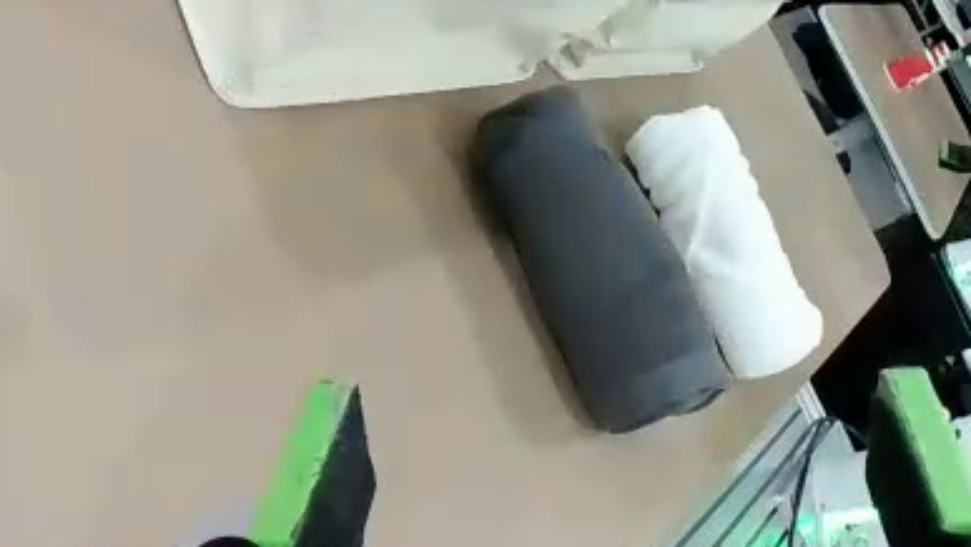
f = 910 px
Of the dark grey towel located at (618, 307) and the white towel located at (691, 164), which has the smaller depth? The dark grey towel
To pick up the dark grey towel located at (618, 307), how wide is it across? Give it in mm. 84 mm
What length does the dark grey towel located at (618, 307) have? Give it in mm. 197 mm
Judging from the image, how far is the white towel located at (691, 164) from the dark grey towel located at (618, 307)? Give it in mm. 189 mm
